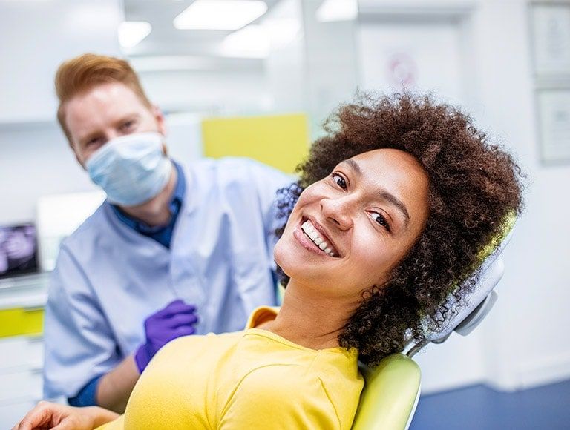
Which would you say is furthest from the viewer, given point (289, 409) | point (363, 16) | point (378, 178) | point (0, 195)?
point (363, 16)

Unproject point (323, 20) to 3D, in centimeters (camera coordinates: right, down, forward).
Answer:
(19, -99, 316)

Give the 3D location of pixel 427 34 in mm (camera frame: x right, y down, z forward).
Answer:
(818, -1034, 3555)

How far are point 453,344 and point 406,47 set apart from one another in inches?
67.4

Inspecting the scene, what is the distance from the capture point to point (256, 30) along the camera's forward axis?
332 cm

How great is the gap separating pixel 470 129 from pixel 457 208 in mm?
171

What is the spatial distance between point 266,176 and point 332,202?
659 millimetres

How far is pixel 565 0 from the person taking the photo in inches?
145

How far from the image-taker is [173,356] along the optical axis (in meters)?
1.06

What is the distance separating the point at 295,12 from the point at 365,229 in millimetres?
2471

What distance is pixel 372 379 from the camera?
1.06 metres

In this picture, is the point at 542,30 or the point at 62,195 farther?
the point at 542,30

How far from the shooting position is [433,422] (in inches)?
118

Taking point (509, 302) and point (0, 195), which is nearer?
point (0, 195)

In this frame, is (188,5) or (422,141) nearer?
(422,141)

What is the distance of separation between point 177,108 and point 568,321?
101 inches

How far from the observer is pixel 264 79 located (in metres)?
3.31

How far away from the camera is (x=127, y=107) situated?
5.04 ft

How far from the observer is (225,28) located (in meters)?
3.22

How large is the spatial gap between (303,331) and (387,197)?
28cm

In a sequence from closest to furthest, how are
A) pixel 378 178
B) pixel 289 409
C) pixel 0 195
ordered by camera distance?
pixel 289 409, pixel 378 178, pixel 0 195

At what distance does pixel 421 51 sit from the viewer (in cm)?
354

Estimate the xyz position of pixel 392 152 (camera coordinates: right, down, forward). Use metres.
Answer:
(0.19, -0.11, 1.11)
